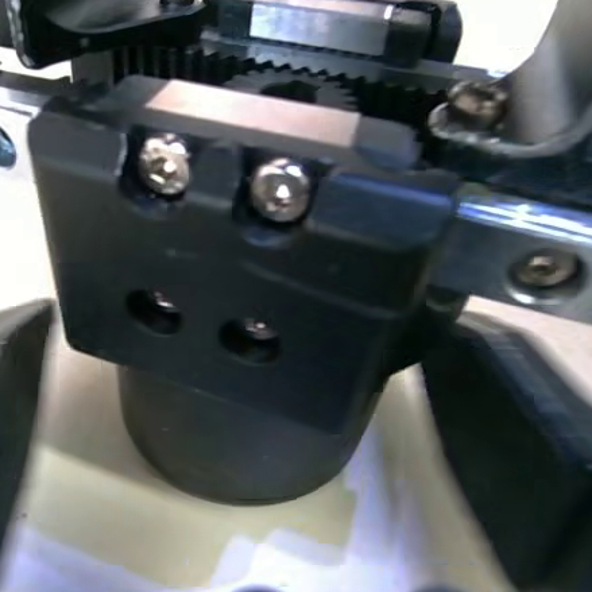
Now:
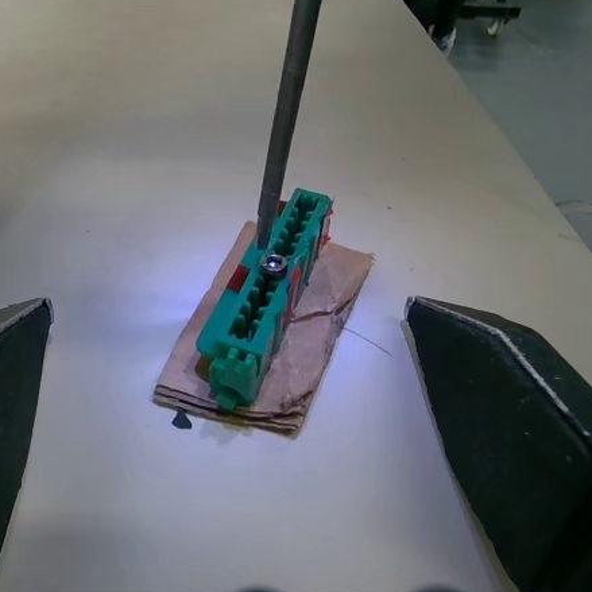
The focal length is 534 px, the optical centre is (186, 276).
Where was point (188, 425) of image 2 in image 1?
out of view
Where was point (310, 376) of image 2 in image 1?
out of view
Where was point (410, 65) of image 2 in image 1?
out of view
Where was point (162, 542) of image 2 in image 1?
out of view
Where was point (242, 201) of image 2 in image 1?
out of view
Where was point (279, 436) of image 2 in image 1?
out of view
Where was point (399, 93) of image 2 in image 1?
out of view
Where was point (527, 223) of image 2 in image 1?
out of view
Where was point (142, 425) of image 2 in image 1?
out of view
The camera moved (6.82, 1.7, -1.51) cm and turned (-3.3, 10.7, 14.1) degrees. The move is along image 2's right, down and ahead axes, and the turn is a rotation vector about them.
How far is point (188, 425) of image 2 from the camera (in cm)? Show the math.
In image 1: out of view, so can't triangulate
Depth ≈ 9.2 cm
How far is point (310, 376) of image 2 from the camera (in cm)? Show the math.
In image 1: out of view, so can't triangulate
Depth ≈ 9.6 cm
